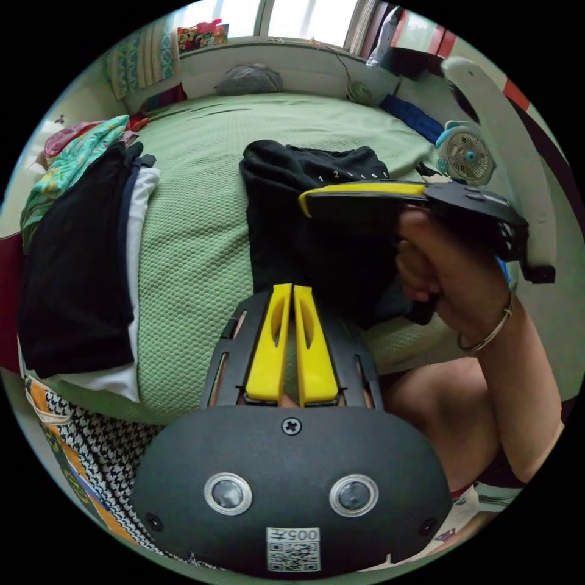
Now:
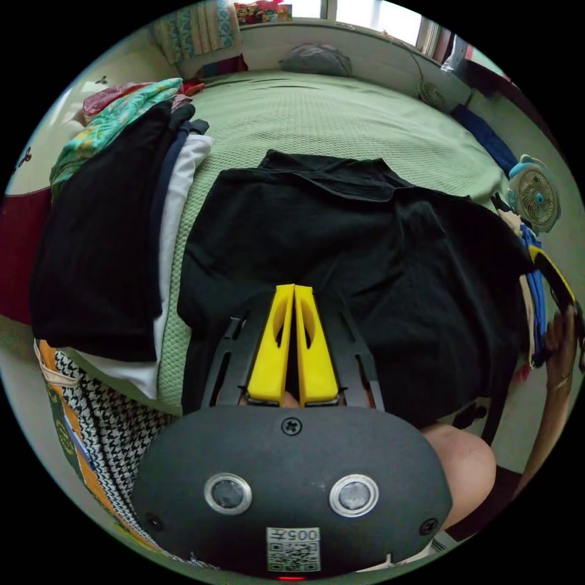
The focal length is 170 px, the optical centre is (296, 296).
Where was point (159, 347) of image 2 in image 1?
[135, 349]
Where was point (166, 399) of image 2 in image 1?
[149, 402]
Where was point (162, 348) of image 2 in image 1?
[138, 350]
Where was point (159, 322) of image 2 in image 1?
[132, 326]
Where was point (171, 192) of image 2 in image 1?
[131, 217]
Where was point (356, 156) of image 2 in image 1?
hidden
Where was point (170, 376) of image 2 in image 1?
[148, 374]
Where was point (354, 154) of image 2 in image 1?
hidden
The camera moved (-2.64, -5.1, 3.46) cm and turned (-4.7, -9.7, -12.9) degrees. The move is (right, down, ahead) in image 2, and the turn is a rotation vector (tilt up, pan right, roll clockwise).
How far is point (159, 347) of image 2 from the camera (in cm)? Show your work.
Match in image 1: (135, 349)
Lens distortion: too large to triangulate
Depth ≈ 15.7 cm
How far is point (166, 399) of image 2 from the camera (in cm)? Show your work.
Match in image 1: (149, 402)
Lens distortion: too large to triangulate
Depth ≈ 16.0 cm
